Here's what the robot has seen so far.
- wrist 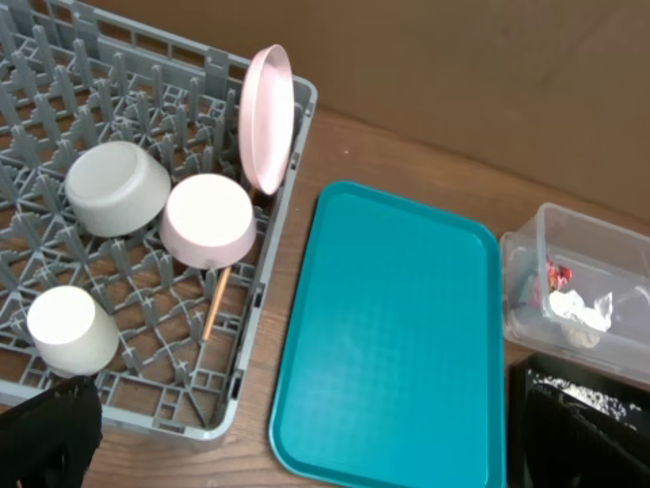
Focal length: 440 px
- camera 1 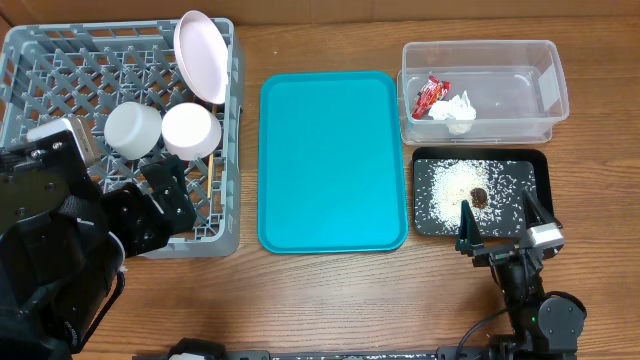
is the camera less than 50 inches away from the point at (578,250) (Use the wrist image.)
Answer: yes
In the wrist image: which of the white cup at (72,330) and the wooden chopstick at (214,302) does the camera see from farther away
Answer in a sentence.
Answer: It would be the wooden chopstick.
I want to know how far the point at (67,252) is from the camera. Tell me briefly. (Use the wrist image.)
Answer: 20.3 inches.
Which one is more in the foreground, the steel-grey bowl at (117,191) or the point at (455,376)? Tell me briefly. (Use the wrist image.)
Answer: Should be the steel-grey bowl at (117,191).
